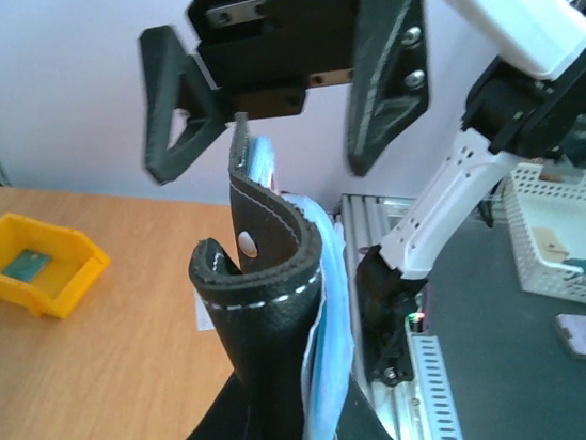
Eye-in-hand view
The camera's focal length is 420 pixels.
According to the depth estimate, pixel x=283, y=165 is 83.5 cm from the camera.
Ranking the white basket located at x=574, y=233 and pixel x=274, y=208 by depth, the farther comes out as the white basket located at x=574, y=233.
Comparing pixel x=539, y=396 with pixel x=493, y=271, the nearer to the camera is pixel x=539, y=396.
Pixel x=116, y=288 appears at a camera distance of 67.0 cm.
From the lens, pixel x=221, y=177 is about 84.9 cm away.
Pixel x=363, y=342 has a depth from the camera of 62.7 cm.
